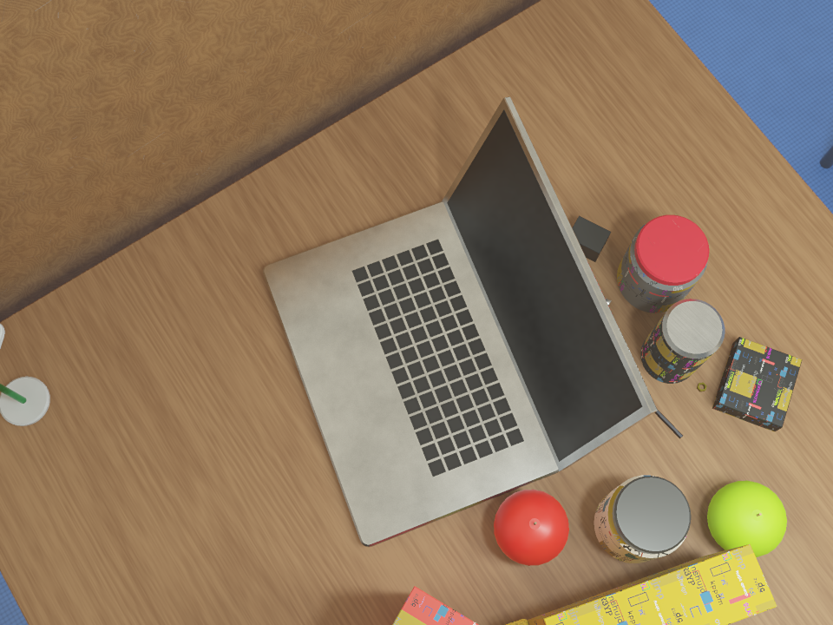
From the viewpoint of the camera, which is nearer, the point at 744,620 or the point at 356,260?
the point at 744,620

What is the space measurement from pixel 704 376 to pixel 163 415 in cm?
62.8

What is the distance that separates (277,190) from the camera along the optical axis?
1.245 meters

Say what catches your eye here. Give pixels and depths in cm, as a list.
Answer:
- box (757, 384): 113.7 cm
- block (590, 237): 119.0 cm

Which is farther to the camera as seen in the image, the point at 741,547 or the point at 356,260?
the point at 356,260

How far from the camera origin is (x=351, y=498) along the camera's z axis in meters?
1.119

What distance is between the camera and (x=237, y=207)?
1.239 m

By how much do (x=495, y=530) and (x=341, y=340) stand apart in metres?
0.281

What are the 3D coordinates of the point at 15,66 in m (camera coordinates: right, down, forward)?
(-0.360, -0.221, 0.904)

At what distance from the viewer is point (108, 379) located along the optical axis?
117.5 centimetres

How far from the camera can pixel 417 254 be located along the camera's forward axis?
47.40 inches

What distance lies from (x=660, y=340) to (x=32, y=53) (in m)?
0.683

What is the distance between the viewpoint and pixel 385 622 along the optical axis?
1.091 m

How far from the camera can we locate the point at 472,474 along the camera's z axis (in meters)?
1.126

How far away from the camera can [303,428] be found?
1156mm

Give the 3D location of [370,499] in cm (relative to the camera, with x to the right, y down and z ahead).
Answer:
(-5.1, 20.8, 111.9)

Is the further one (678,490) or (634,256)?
(634,256)

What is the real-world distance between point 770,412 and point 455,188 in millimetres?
439
